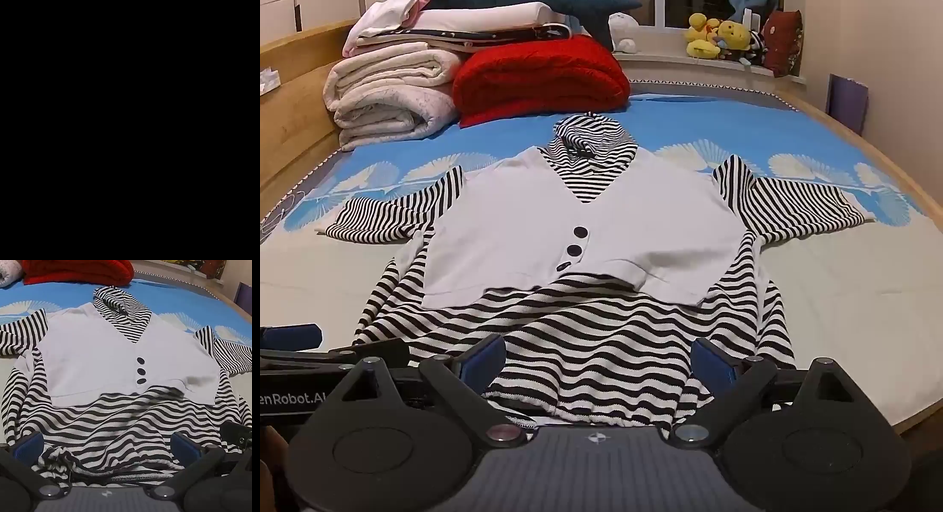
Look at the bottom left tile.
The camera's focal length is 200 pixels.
Input: What's the 3D distance point x=10, y=470 to point x=244, y=358?
A. 1632 millimetres
B. 358 millimetres
C. 168 millimetres
D. 765 millimetres
Output: D
Input: Give me the range from the camera to point x=28, y=355.
A. 375 millimetres
B. 698 millimetres
Output: A
Input: How far does point x=28, y=355 sit from point x=75, y=274?
A. 255 millimetres
B. 413 millimetres
C. 670 millimetres
Output: C
Input: How much is the distance from point x=175, y=270 to point x=198, y=401?
A. 1360 millimetres
B. 3002 millimetres
C. 2021 millimetres
D. 916 millimetres
Output: A
Input: What's the range from the camera to point x=244, y=358?
A. 628 millimetres
B. 1211 millimetres
Output: A
Input: Looking at this photo, would you say point x=198, y=401 is nearer to the camera than point x=10, y=470?
A. No
B. Yes
Output: A
Input: Which is further off, point x=175, y=270 or point x=75, y=274?
A. point x=175, y=270
B. point x=75, y=274
Output: A
